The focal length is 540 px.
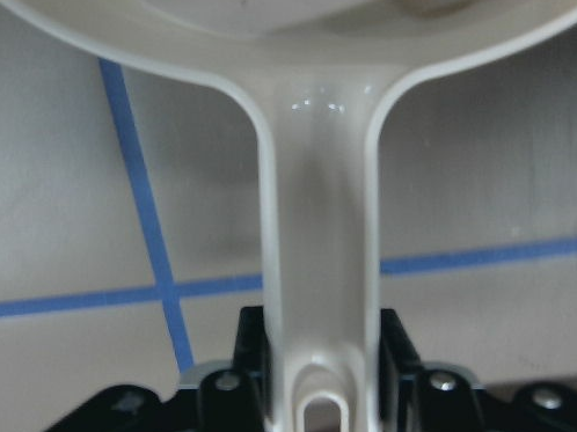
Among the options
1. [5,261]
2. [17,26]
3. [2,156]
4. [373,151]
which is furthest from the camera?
[5,261]

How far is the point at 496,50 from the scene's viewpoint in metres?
0.14

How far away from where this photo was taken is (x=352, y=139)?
150 millimetres

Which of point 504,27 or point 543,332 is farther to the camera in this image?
point 543,332

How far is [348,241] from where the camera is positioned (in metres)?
0.15

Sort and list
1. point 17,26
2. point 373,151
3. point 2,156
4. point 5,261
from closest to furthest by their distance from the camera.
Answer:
point 373,151, point 17,26, point 2,156, point 5,261

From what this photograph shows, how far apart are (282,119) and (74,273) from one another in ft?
0.60

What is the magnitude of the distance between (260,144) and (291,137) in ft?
0.04

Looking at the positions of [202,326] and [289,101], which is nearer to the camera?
[289,101]

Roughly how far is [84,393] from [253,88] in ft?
0.79

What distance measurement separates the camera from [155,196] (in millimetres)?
270

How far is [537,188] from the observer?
0.857ft

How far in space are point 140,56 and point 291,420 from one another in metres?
0.11

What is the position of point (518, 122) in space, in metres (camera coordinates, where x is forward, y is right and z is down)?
(0.250, 0.106, -0.043)

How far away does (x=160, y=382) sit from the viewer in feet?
1.01

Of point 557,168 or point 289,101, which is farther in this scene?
point 557,168

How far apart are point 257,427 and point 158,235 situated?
19.9 centimetres

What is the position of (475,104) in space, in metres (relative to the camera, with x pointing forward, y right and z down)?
(0.248, 0.086, -0.051)

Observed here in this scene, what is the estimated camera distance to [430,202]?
266 mm

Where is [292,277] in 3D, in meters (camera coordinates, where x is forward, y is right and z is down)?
(0.153, 0.001, 0.017)

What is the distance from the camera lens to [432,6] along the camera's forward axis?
186mm

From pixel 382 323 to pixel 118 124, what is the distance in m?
0.17

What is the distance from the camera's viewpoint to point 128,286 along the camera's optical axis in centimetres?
28.8
